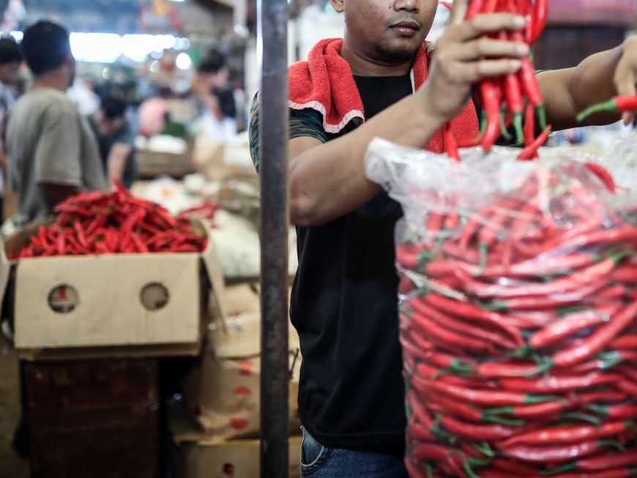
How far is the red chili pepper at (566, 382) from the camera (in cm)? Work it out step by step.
Edges: (499, 387), (619, 379)
Actual size ≈ 17.4 cm
Size in the image = √((619 − 499)² + (387 − 379)²) = 120 px
Focal length ≈ 680 px
Depth = focal length × actual size ÷ size in the image = 680 × 17.4 ÷ 120 = 98.6 cm
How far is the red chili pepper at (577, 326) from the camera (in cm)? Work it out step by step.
Edges: (528, 342), (616, 306)
Actual size ≈ 13.6 cm
Size in the image = √((616 − 528)² + (342 − 306)²) = 95 px
Depth = focal length × actual size ÷ size in the image = 680 × 13.6 ÷ 95 = 97.3 cm
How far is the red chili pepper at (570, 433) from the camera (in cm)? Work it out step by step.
Edges: (506, 439), (625, 430)
Actual size ≈ 17.4 cm
Size in the image = √((625 − 506)² + (439 − 430)²) = 119 px
Depth = focal length × actual size ÷ size in the image = 680 × 17.4 ÷ 119 = 99.4 cm
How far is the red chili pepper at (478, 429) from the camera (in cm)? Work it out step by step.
Edges: (439, 420), (516, 433)
Actual size ≈ 11.6 cm
Size in the image = √((516 − 439)² + (433 − 420)²) = 78 px
Depth = focal length × actual size ÷ size in the image = 680 × 11.6 ÷ 78 = 101.1 cm
